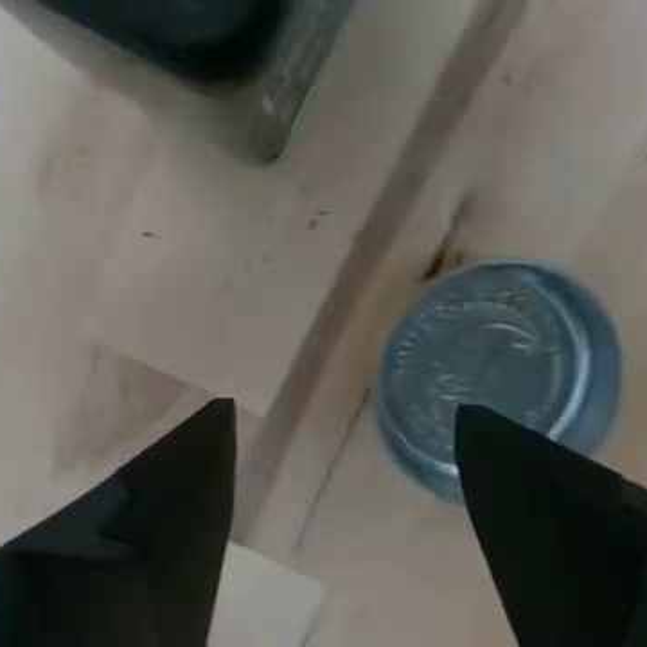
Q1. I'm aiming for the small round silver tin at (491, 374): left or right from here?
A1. Going by the photo, right.

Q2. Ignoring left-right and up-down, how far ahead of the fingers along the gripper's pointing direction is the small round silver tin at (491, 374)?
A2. 2.0 cm in the pointing direction.

